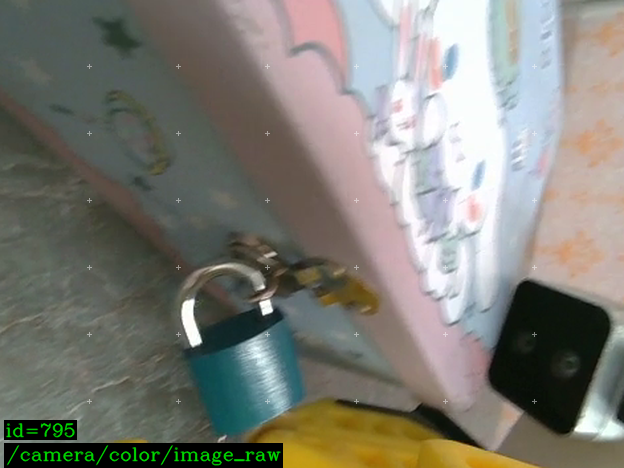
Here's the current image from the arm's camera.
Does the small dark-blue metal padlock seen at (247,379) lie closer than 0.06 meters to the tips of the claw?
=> yep
